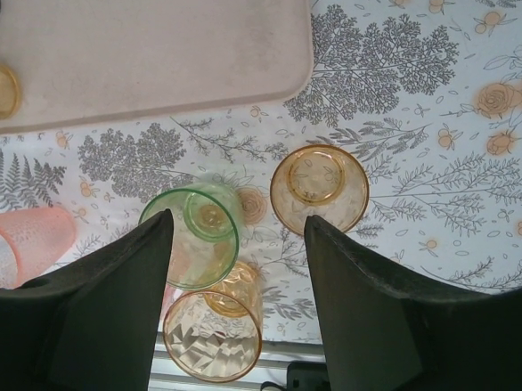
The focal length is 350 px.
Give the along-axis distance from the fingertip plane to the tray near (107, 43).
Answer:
about 243 millimeters
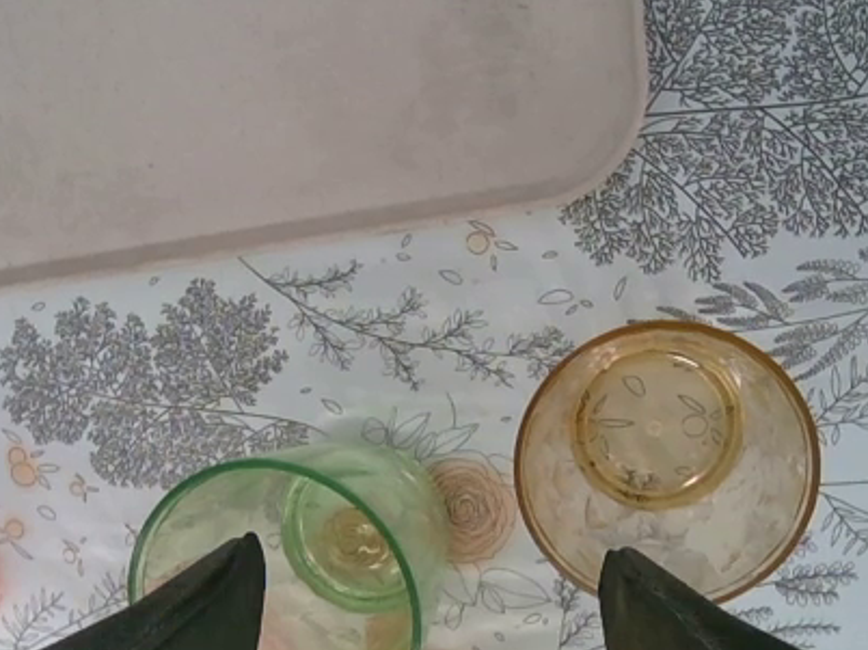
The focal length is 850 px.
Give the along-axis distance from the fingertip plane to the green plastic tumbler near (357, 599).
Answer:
about 80 millimeters
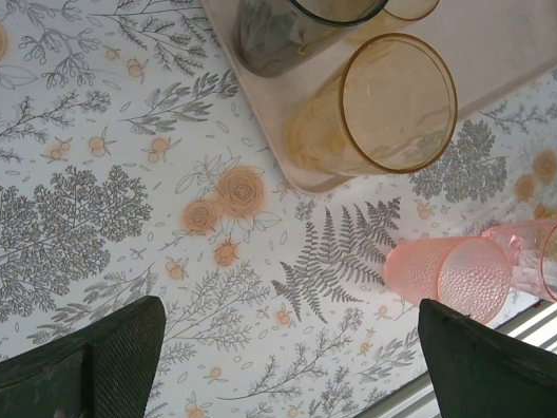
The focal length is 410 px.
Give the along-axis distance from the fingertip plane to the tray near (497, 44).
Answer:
about 376 millimeters
